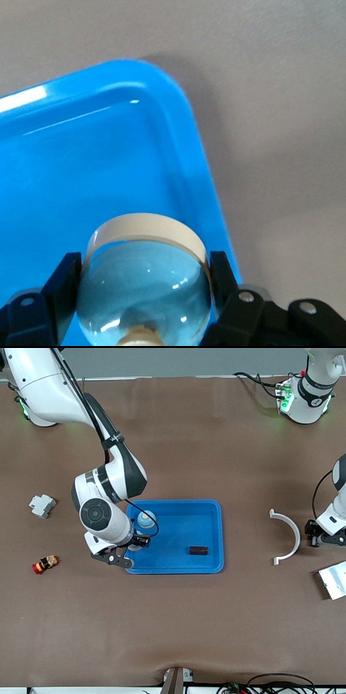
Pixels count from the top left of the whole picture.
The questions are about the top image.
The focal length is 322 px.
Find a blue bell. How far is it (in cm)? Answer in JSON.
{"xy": [144, 279], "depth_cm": 12.0}
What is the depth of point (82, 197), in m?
0.21
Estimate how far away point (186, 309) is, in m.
0.12
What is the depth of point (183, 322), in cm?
12.0
